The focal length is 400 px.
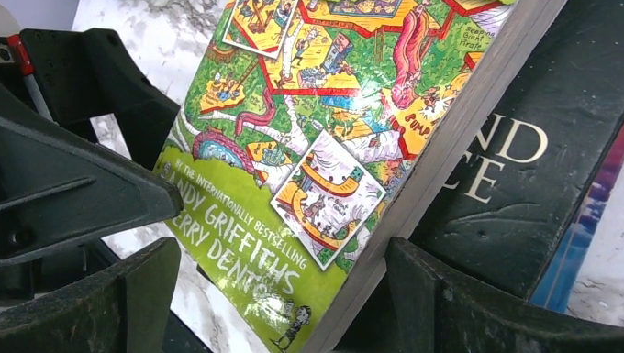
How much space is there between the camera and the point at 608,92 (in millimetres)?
129

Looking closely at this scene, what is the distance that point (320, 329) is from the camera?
141 millimetres

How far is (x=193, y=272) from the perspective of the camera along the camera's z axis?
40.5 centimetres

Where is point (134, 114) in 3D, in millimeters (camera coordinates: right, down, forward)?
(-106, -37, 234)

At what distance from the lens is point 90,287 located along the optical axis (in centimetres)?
9.1

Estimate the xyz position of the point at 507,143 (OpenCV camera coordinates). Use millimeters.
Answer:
(69, -12, 143)

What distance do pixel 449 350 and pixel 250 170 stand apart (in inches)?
4.13

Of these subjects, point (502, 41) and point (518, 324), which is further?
point (502, 41)

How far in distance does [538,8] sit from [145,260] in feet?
0.45

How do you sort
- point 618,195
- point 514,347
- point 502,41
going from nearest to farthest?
point 514,347 → point 502,41 → point 618,195

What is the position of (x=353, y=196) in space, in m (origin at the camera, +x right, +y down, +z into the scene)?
(0.014, 0.007, 0.137)

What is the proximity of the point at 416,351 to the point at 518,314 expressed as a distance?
4.5cm

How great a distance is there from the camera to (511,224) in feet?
0.46

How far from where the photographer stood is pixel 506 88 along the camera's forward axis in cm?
13.4

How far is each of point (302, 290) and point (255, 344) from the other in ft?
0.78

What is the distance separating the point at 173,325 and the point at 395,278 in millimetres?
353

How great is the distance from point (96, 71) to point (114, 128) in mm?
318

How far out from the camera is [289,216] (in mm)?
151

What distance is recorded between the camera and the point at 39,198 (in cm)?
16.2

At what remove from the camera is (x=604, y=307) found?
0.22 metres

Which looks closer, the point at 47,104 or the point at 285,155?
the point at 285,155

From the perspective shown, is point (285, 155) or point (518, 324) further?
point (285, 155)

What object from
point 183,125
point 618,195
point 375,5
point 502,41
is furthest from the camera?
point 618,195
